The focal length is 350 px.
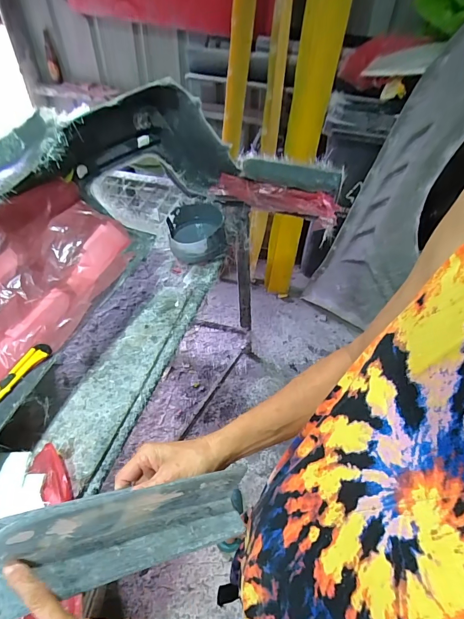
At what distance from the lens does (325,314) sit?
198.3 centimetres

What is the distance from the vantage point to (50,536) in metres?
0.271

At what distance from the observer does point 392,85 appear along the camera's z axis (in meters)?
1.533

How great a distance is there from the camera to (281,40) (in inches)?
62.99

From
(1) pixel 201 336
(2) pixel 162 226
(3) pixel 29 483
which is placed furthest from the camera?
(1) pixel 201 336

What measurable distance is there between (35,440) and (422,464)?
0.732 metres

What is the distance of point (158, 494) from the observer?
0.319m

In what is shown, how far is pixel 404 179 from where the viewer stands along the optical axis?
154.0 centimetres

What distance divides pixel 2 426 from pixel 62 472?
0.135m

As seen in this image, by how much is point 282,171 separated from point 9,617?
1.205 meters

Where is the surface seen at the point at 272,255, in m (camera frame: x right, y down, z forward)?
(0.202, -0.252, 1.948)

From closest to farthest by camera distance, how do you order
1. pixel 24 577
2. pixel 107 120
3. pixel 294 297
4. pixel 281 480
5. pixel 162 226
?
pixel 24 577
pixel 281 480
pixel 107 120
pixel 162 226
pixel 294 297

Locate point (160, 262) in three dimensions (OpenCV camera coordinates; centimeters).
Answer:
(-22.2, -12.7, 109.4)

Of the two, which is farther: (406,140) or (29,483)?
(406,140)

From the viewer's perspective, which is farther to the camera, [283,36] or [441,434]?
[283,36]

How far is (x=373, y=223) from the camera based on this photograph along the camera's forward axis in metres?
1.685

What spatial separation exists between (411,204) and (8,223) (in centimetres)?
144.5

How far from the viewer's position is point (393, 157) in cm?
157.1

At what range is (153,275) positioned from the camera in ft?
3.435

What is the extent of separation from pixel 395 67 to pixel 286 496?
1.705 meters

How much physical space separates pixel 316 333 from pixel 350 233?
0.508m

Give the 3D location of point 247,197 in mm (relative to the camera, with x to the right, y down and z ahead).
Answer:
(38, -315, 1141)
